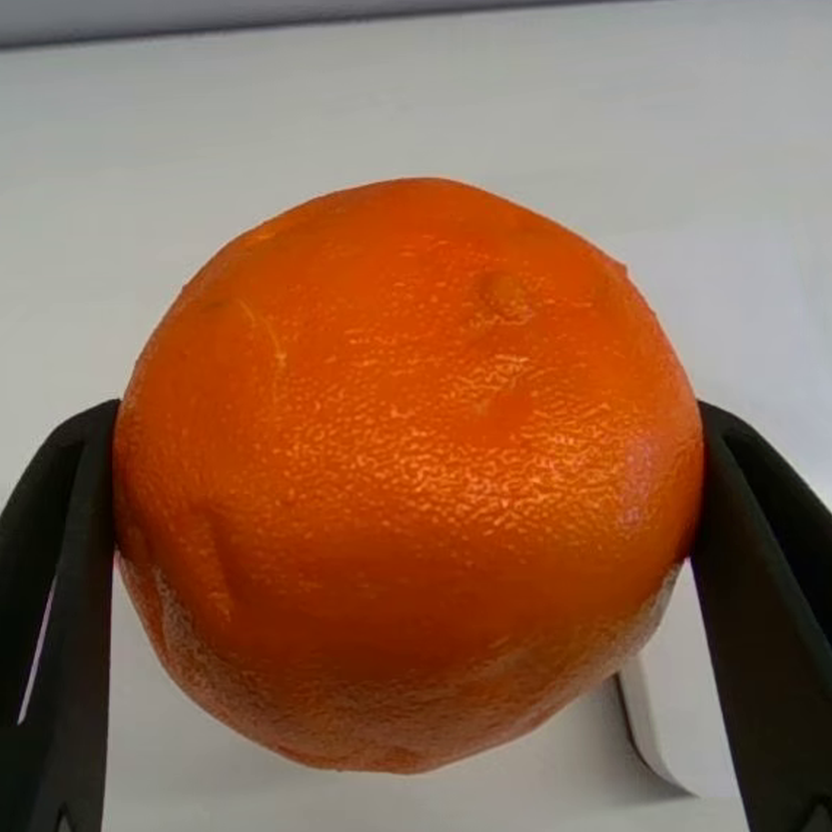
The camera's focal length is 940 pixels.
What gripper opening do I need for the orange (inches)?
~2.7 in
